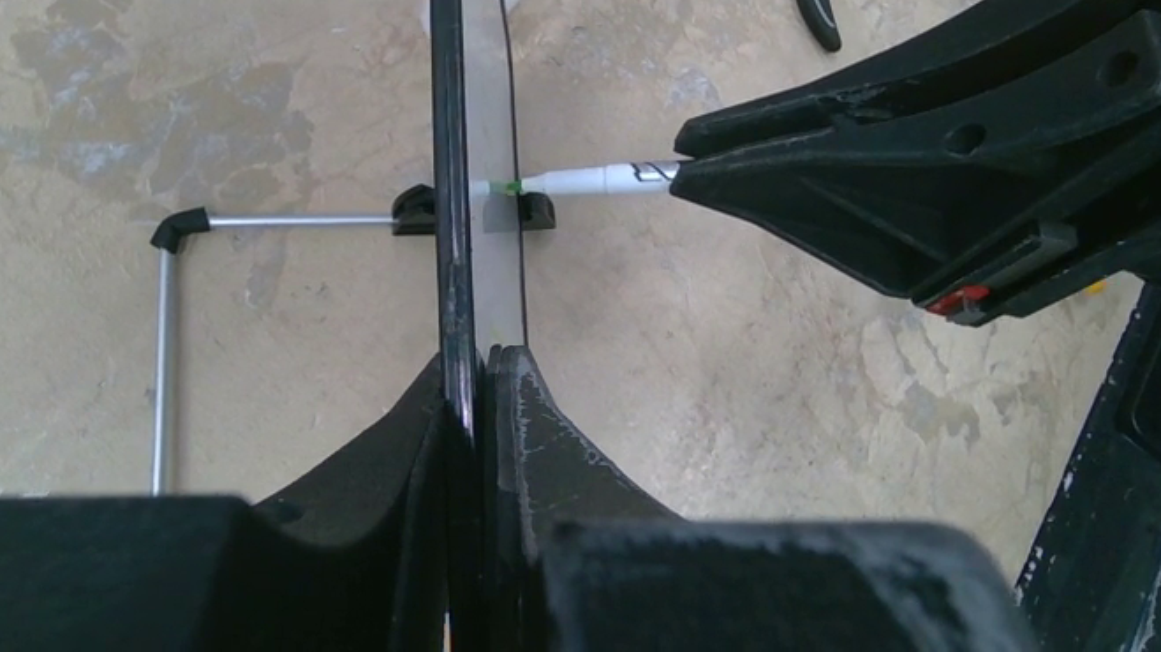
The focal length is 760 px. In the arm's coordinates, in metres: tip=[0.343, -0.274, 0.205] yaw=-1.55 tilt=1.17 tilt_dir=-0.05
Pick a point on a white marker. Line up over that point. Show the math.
White marker: at (642, 177)
Going straight down, the gripper lands at: (420, 427)
Gap right in the picture ≈ 0.057 m
Gap up in the picture ≈ 0.069 m
Picture right, in the arm's axes = (cos(yaw), sin(yaw)) = (cos(-1.55), sin(-1.55)) = (0.021, -1.000)
Picture up, in the arm's axes = (-sin(yaw), cos(yaw)) = (1.000, 0.021)
Move = gap right × picture right + gap up × picture up = 0.057 × (0.021, -1.000) + 0.069 × (1.000, 0.021) = (0.070, -0.056) m
Goal = tip + move = (0.343, -0.274) + (0.070, -0.056) = (0.413, -0.330) m
Length of the move = √(0.070² + (-0.056)²) = 0.090 m
Lined up to begin with (within 0.02 m)? 0.090 ≥ 0.02, so no
